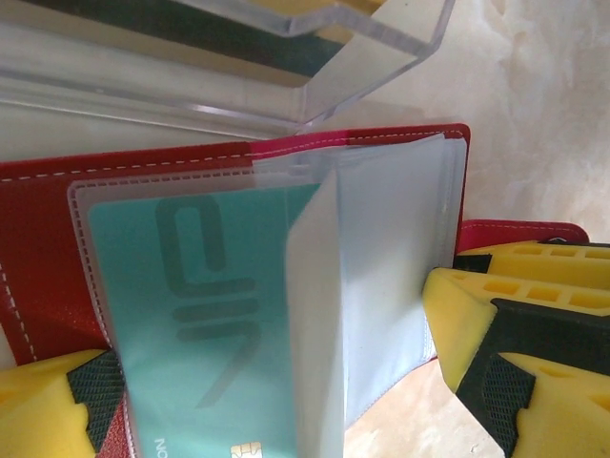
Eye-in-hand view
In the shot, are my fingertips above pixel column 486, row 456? Yes.
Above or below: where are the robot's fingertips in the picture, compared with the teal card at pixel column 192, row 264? Below.
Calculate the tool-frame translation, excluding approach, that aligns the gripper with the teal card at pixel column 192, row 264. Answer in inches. Left by 1.0 inches, up by 1.0 inches.
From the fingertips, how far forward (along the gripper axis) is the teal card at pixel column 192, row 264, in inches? 0.3 inches.
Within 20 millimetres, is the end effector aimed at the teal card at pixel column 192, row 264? No.
